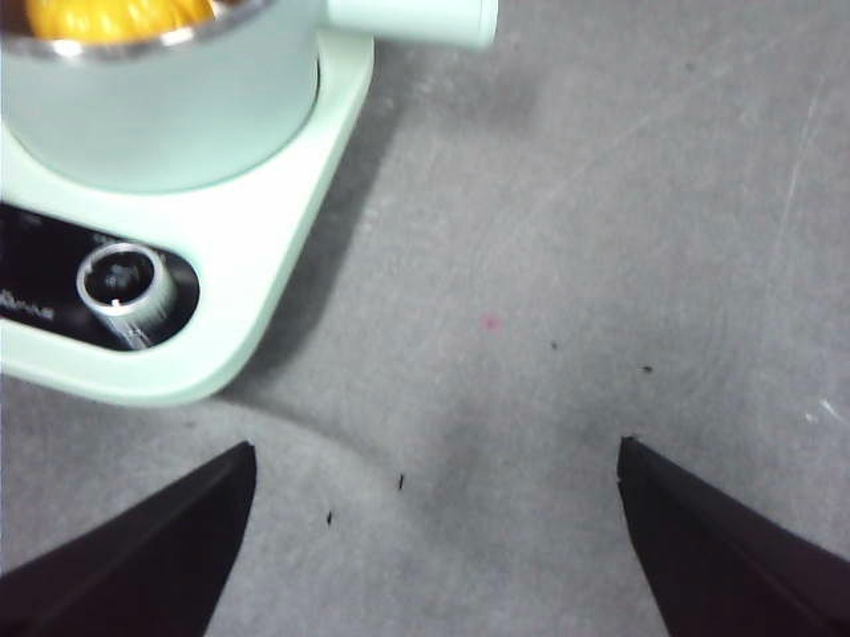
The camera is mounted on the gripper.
Determine the displacement, expressed in the gripper frame, that brings the fingertips to the yellow pumpkin. (in inches) Leave out the unit. Count left and up and forward as positive. -> (5.7, 3.8, 7.0)
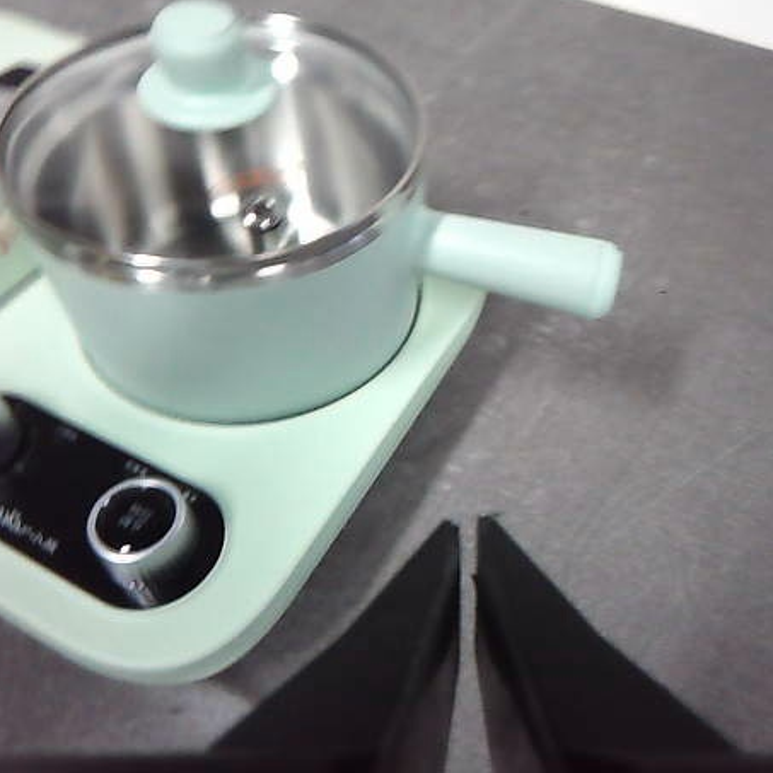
Determine the displacement, expressed in the gripper frame, that brings the fingertips to the lid at 171,132. (in inches) Leave out the unit. Use signs: + is left and up and forward. -> (4.4, 1.9, 7.9)
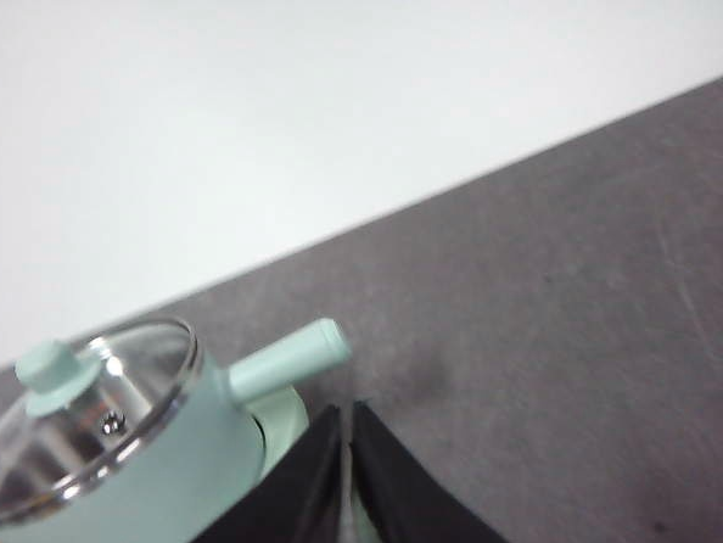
Determine the displacement, expressed in the gripper frame, that brings the fingertips to the pot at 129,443. (in inches) Leave out the unit. Positive means left and up and forward. -> (4.3, -4.0, 5.1)
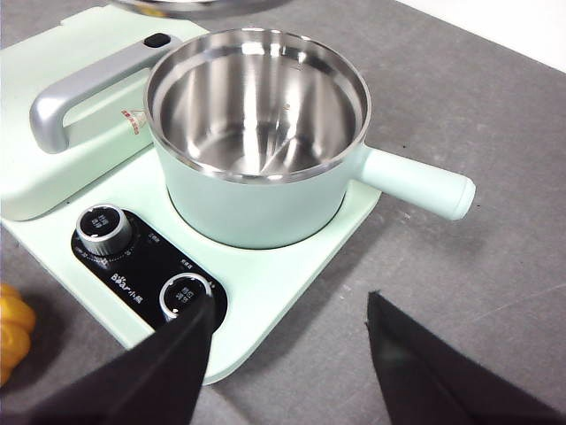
Determine the displacement, expressed in the gripper frame, that brings the fingertips to the yellow pumpkin. (in inches) Leave out the unit. Count left and up and forward as positive. -> (7.5, -3.8, 5.1)
